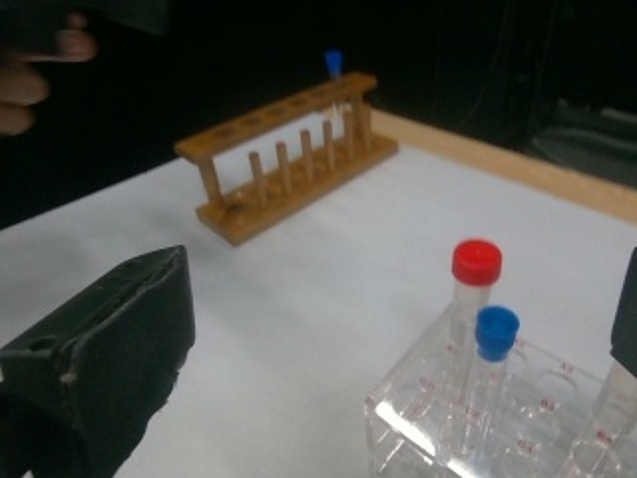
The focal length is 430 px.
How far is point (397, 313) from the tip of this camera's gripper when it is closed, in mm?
224

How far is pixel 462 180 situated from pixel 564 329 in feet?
0.695

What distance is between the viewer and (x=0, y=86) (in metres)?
0.258

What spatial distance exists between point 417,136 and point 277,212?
0.895 feet

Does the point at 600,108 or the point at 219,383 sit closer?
the point at 219,383

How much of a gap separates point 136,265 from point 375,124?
60.0 cm

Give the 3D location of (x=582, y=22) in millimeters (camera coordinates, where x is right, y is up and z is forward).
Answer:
(1138, 934, 1759)

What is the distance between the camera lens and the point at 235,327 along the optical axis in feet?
1.096

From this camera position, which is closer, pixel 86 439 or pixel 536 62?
pixel 86 439

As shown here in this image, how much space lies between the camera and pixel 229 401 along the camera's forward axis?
0.285 metres

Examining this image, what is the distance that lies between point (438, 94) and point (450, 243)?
4.429 feet

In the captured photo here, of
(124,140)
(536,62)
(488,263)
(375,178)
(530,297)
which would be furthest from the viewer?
(536,62)

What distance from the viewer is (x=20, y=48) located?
0.230 metres

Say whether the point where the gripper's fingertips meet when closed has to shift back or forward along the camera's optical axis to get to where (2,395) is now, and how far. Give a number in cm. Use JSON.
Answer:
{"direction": "back", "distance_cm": 5.2}

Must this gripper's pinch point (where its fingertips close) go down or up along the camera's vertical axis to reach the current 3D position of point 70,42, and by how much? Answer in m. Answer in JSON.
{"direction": "up", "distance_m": 0.120}

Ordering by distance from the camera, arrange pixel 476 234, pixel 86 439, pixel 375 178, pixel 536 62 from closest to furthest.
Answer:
1. pixel 86 439
2. pixel 476 234
3. pixel 375 178
4. pixel 536 62

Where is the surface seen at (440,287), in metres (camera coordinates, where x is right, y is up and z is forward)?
(0.099, -0.039, 0.341)

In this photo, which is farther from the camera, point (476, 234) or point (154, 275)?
point (476, 234)

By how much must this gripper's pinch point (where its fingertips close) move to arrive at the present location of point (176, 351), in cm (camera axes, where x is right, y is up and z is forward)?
(-4.5, -1.4, -3.0)

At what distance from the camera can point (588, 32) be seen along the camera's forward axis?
1.766 m

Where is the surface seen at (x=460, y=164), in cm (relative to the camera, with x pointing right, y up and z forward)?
(16.5, 8.6, 48.7)

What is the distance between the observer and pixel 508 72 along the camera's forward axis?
1.446 metres

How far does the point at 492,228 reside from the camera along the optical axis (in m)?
0.391

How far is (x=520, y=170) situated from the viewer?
502 mm

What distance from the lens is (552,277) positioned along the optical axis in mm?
333

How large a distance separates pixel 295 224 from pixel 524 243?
0.214 meters

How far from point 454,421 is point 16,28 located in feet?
0.913
